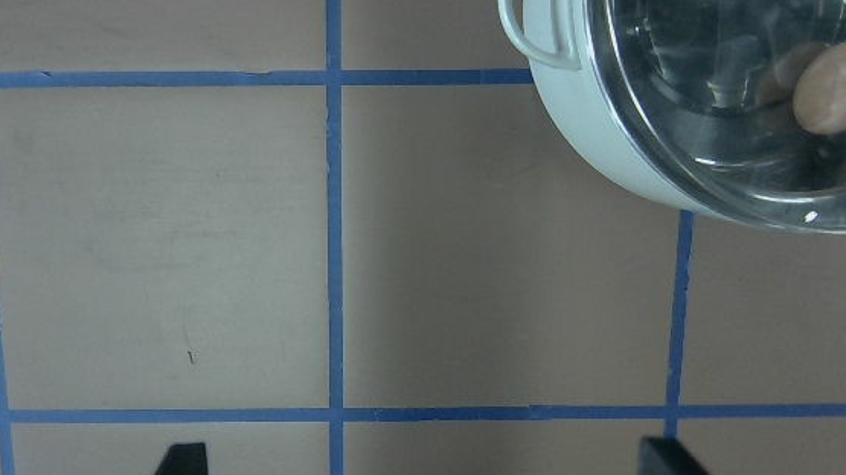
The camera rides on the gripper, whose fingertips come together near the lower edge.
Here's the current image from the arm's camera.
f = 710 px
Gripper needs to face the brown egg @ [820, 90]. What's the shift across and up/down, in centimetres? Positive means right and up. +24.5, +9.6
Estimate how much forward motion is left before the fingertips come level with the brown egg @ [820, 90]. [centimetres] 24.5
